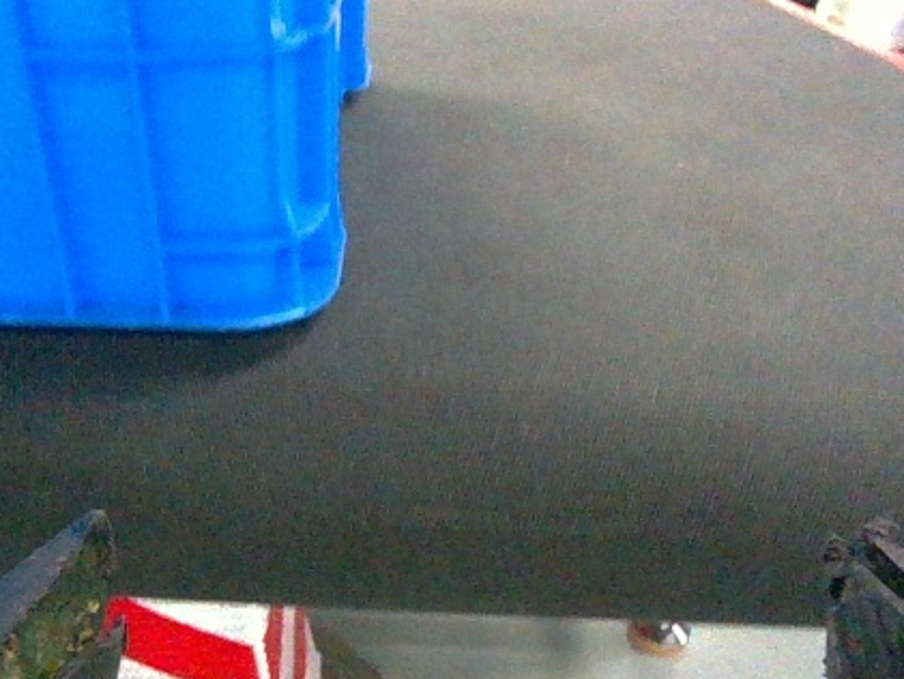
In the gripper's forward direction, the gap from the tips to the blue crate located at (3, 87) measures 15.1 cm.
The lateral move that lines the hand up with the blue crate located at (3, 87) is 11.3 cm to the left.
